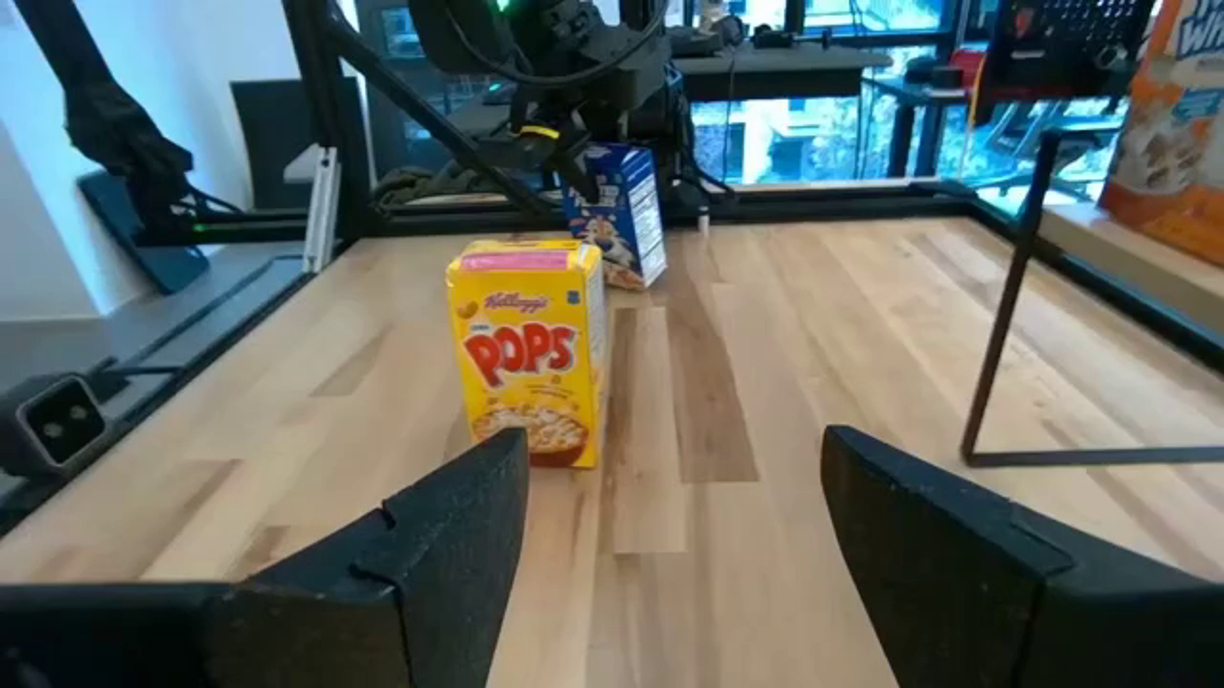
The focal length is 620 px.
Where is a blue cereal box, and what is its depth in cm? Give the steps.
Position in the image: (618, 222)
Edges: (606, 144), (620, 285)
Size in pixels = √((620 - 606)² + (285 - 144)²) = 142 px
Actual size ≈ 12.3 cm
Distance from the camera = focal length × actual size / size in pixels = 620 × 12.3 / 142 = 53.7 cm
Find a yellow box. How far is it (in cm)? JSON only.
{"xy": [524, 285], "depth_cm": 31.1}
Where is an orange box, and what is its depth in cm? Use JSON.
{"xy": [1161, 197], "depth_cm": 22.8}
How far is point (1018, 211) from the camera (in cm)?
69.0
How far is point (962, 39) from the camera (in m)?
3.33
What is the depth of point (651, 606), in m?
0.28
